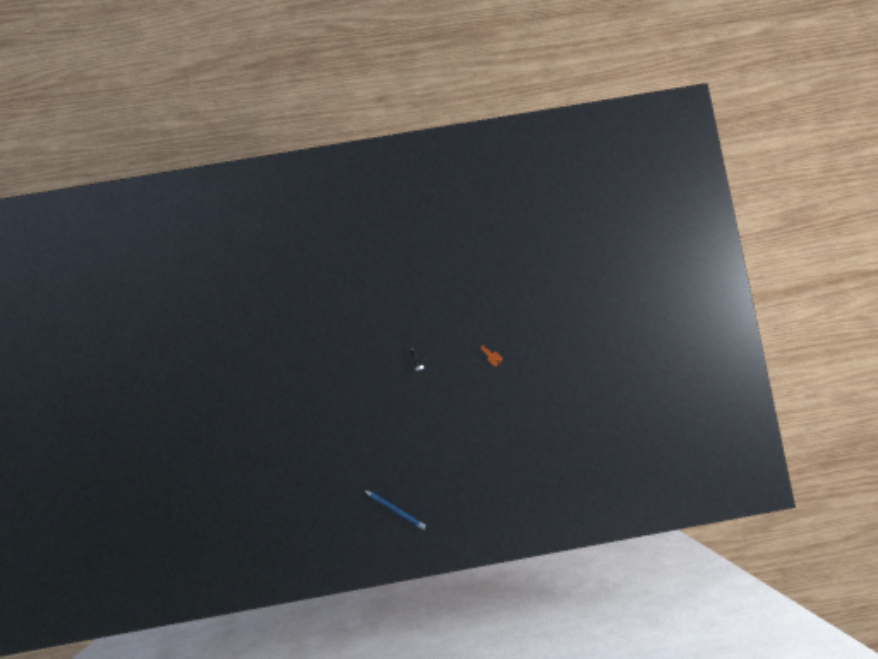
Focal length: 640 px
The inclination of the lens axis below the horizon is 86°.
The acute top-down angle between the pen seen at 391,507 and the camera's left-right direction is 32°.
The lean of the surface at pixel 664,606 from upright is 0°.
